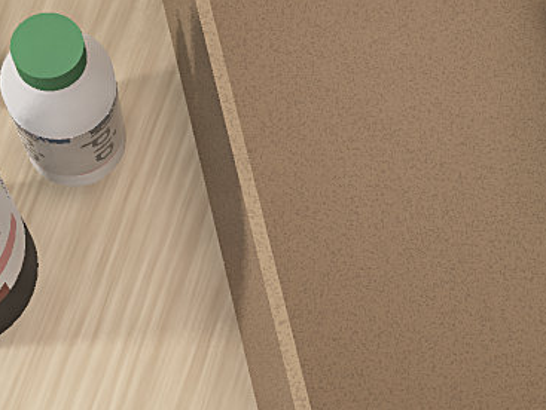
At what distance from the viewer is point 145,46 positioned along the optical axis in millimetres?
580

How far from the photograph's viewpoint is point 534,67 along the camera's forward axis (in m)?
0.584

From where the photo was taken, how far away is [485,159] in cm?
56.6

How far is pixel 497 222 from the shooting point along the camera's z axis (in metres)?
0.556

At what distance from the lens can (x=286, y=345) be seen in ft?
1.190

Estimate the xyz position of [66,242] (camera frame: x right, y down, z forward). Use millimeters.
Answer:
(-99, 18, 546)

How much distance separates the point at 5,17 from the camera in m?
0.582

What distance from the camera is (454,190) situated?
0.560 m

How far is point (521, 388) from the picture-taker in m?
0.531

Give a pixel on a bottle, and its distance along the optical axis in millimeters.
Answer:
(63, 100), 476 millimeters

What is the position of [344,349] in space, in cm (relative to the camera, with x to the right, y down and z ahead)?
(3.3, 6.8, 53.3)
